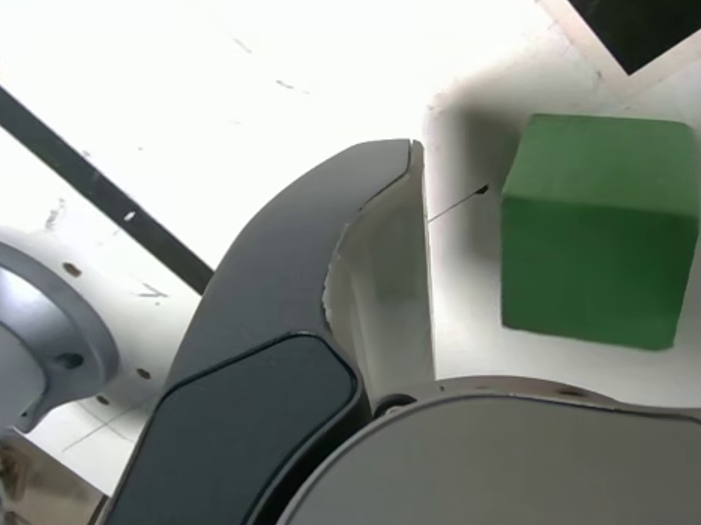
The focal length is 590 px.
(1) From end to end, how long is the green cube located at (598,228) in centimetres? A rough figure will do.
Solution: Approximately 5 centimetres
(2) Could a parallel gripper set to 2.3 centimetres close around the green cube located at (598,228)? Yes or no?
Solution: No
(3) What's the distance from my viewpoint to the green cube located at (598,228) in centimetres? A rough figure will do.
Solution: Approximately 12 centimetres
